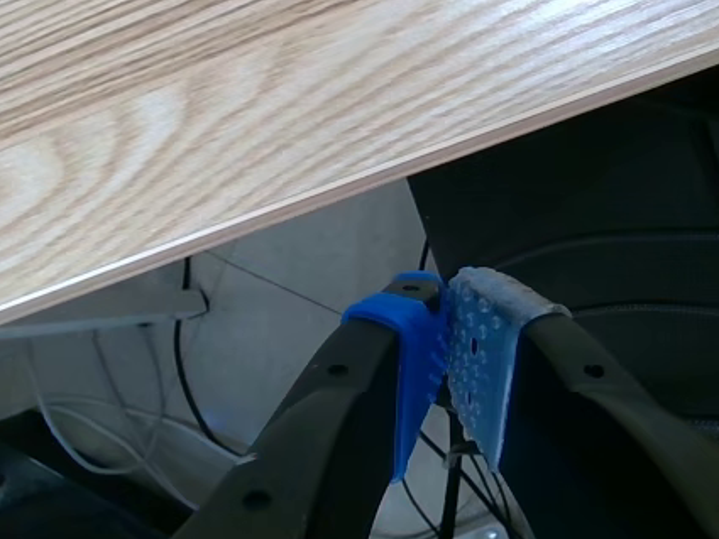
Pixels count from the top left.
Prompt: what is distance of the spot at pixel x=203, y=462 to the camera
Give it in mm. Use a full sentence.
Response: From where the picture was taken, the spot at pixel x=203, y=462 is about 896 millimeters away.

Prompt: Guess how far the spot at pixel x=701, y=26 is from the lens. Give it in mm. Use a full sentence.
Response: From the lens, the spot at pixel x=701, y=26 is about 132 millimeters away.

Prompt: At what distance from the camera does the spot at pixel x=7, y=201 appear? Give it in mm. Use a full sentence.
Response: From where the picture was taken, the spot at pixel x=7, y=201 is about 156 millimeters away.

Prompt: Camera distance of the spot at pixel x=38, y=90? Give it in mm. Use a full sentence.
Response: The spot at pixel x=38, y=90 appears at a camera distance of 155 millimeters.

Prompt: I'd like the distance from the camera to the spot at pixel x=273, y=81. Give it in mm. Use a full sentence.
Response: Measured from the camera, the spot at pixel x=273, y=81 is 146 millimeters away.

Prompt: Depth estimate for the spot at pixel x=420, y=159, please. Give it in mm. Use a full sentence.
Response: Looking through the camera, the spot at pixel x=420, y=159 is about 141 millimeters away.

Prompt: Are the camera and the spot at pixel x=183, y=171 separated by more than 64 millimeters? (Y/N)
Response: Y

